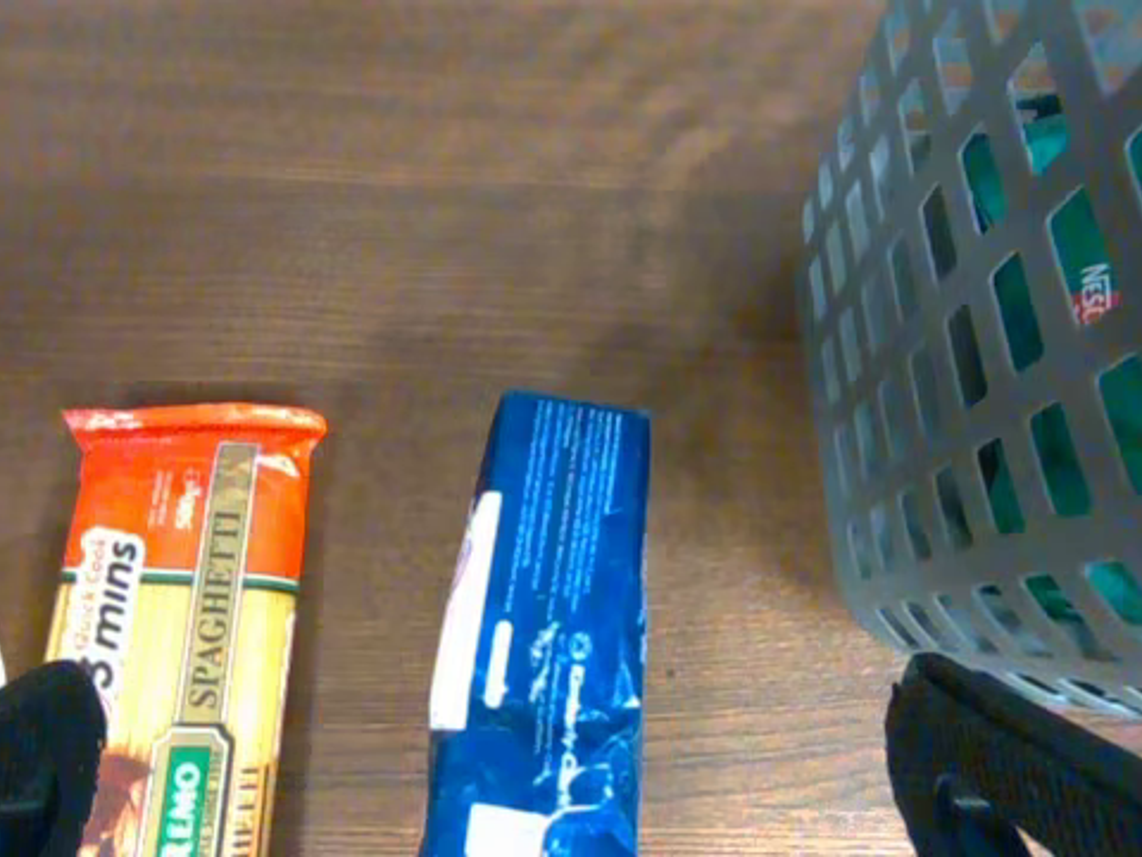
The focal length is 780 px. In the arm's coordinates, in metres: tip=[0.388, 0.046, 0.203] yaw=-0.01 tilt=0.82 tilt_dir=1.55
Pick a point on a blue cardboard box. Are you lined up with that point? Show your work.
Blue cardboard box: pixel (560, 598)
Going straight down, the gripper lands at: (505, 713)
Gap right in the image: about 0.017 m
Gap up in the image: about 0.034 m
Image right, in the arm's axes = (cos(yaw), sin(yaw)) = (cos(-0.01), sin(-0.01)) = (1.000, -0.010)
Image up, in the arm's axes = (-sin(yaw), cos(yaw)) = (0.010, 1.000)
Move = gap right * image right + gap up * image up = 0.017 * (1.000, -0.010) + 0.034 * (0.010, 1.000) = (0.017, 0.034) m
Goal = tip + move = (0.388, 0.046) + (0.017, 0.034) = (0.405, 0.080) m
Length of the move = sqrt(0.017^2 + 0.034^2) = 0.038 m
Lined up (within 0.02 m)? 0.038 >= 0.02, so no
